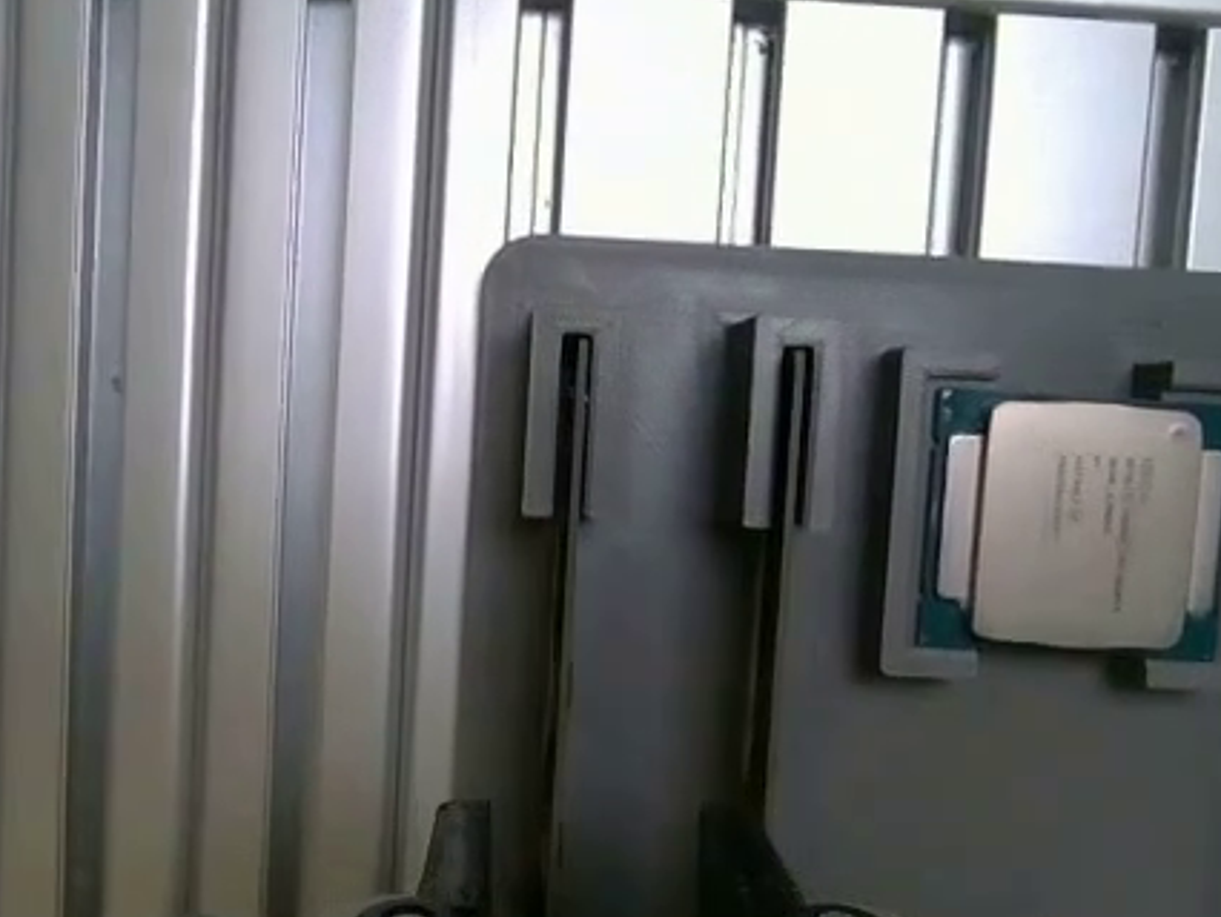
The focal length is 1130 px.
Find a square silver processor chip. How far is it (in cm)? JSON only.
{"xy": [1090, 494], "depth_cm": 19.4}
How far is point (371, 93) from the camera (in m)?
0.212
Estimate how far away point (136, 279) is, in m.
0.214
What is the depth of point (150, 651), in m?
0.217
